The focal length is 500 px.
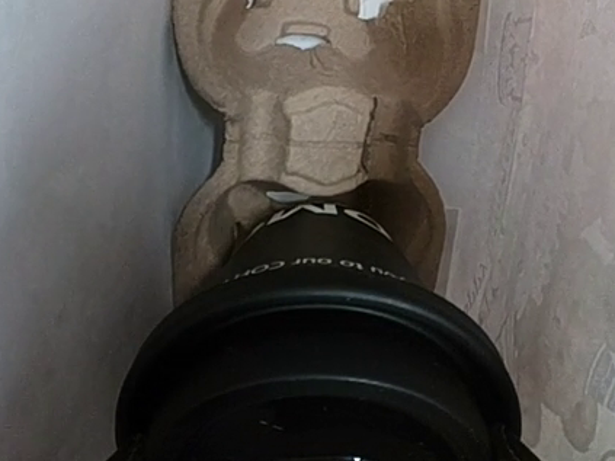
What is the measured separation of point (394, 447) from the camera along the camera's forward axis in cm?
7.2

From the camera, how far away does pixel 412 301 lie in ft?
0.263

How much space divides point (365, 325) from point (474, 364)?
2.2 centimetres

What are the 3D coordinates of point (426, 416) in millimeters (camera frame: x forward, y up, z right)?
(70, -28, 18)

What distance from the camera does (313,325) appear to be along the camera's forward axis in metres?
0.079

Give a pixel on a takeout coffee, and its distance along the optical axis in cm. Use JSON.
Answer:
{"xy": [319, 384], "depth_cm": 6.9}

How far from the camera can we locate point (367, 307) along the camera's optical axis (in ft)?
0.262

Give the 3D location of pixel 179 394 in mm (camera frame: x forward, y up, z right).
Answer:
(75, -26, -20)

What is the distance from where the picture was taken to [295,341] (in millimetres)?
76

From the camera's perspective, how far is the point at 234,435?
0.073 m

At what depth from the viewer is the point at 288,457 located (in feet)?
0.241

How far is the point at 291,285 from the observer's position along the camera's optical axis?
3.16 inches

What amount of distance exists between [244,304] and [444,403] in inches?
1.38

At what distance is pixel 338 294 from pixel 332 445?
0.079 feet
